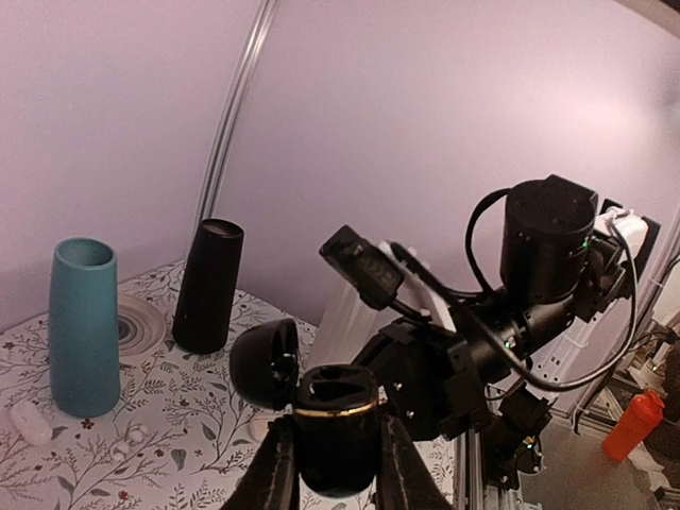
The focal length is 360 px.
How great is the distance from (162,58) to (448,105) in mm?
542

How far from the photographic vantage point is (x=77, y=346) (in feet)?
1.01

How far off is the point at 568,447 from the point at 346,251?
2.449 feet

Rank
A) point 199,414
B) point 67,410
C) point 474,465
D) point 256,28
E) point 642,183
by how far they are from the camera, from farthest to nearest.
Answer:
point 256,28, point 642,183, point 474,465, point 199,414, point 67,410

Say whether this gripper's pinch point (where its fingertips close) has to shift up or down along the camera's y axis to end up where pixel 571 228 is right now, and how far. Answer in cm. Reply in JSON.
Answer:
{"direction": "up", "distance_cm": 6.3}

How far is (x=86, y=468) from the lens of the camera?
28.7cm

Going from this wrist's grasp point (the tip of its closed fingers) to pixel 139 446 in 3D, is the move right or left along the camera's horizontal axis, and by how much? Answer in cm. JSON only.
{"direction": "left", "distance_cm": 23.9}

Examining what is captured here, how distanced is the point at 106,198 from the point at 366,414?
630 mm

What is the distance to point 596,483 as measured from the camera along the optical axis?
484 millimetres

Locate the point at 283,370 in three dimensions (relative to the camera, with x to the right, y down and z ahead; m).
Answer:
(-0.013, 0.029, 0.084)

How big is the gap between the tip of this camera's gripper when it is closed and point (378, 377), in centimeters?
11.6

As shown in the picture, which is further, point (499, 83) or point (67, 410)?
point (499, 83)

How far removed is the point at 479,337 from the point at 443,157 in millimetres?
535

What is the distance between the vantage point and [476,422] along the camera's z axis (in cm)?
18.3

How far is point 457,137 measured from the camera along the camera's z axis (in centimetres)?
66.0

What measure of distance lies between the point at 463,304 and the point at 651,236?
1.181 ft

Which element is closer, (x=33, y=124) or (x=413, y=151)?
(x=33, y=124)

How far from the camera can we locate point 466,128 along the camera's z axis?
0.65m

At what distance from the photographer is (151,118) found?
566 millimetres

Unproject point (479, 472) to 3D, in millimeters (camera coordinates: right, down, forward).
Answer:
(232, 360, 481)

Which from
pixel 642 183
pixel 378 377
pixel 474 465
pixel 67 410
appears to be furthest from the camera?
pixel 642 183

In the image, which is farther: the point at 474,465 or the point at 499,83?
the point at 499,83

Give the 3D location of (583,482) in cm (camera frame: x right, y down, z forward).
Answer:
(47.6, 44.8, 48.4)

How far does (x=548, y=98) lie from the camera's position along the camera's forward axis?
587 millimetres

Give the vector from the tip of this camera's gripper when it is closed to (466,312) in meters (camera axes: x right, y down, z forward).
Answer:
(0.082, -0.012, 0.123)

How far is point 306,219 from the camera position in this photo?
78.9cm

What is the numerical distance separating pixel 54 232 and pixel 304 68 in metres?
0.59
